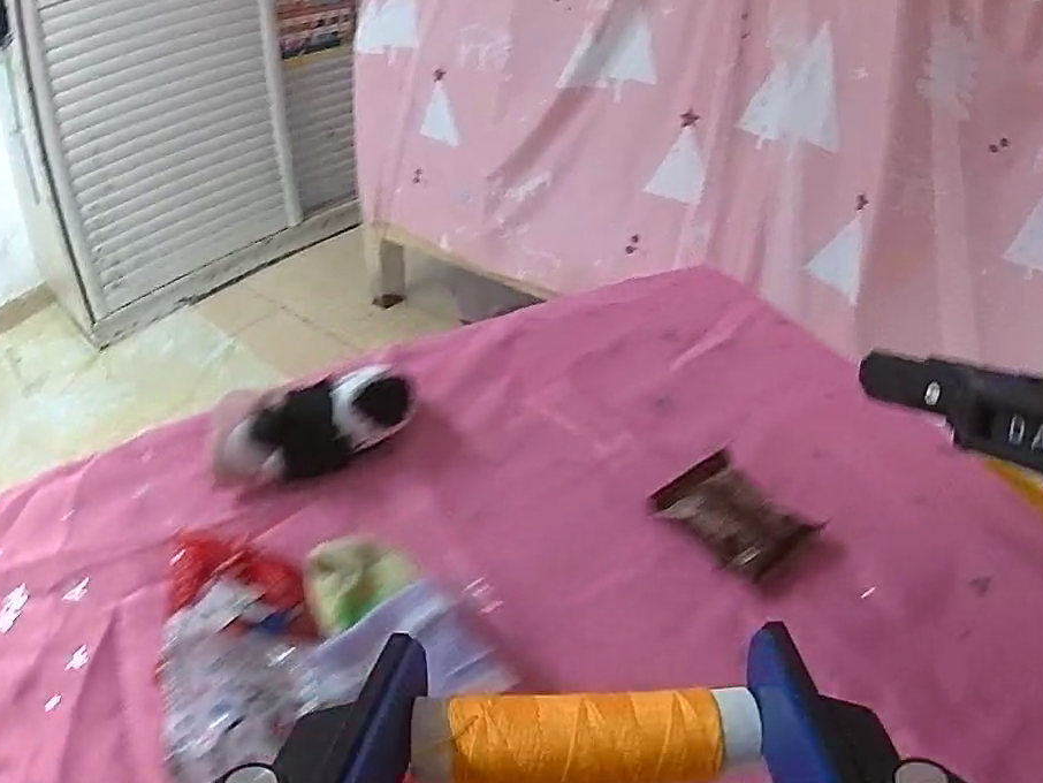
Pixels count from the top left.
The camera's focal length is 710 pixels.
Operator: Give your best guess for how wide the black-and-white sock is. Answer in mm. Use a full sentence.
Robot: For the black-and-white sock, the width is 41 millimeters.
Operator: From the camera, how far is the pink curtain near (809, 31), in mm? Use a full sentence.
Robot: The camera is separated from the pink curtain by 962 millimeters.
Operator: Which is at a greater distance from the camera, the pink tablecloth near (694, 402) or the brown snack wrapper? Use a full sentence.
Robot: Seen from the camera, of the pink tablecloth and the brown snack wrapper the further one is the pink tablecloth.
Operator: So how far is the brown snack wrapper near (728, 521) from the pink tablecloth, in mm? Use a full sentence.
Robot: The pink tablecloth lies at a distance from the brown snack wrapper of about 84 millimeters.
